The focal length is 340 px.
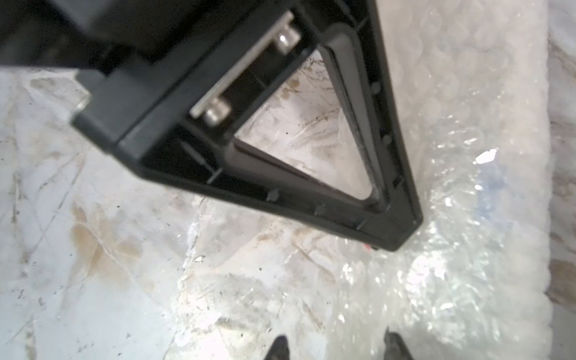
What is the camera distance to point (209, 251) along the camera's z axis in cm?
19.3

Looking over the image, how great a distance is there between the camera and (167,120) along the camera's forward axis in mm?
66

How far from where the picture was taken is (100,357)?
0.19 metres

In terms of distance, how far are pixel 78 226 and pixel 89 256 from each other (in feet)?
0.07

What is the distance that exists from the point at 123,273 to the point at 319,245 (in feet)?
0.36

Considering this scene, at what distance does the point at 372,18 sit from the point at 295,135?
0.427 ft

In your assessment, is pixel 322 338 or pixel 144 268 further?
pixel 144 268

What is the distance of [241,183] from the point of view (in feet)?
0.27

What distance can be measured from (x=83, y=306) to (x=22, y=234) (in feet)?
0.21

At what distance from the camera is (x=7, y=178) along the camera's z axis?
247 millimetres

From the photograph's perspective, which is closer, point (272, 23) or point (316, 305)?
point (272, 23)

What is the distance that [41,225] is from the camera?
22.8 centimetres

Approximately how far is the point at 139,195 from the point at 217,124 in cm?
16.3

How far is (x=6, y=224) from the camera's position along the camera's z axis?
235 mm

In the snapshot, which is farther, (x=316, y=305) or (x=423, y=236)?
(x=316, y=305)

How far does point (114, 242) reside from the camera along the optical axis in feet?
0.69

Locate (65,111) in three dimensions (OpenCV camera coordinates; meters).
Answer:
(-0.149, -0.044, 0.253)

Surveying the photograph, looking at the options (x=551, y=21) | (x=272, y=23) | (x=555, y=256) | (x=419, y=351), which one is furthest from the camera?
(x=551, y=21)

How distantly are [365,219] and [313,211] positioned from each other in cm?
1.8

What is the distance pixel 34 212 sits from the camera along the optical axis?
233 millimetres

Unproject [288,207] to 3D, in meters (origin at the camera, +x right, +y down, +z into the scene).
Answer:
(0.001, 0.006, 0.089)

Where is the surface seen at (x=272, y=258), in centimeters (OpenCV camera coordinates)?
(-0.7, 3.8, 18.2)

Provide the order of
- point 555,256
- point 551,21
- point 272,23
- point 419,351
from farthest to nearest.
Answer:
point 551,21 > point 555,256 > point 419,351 > point 272,23
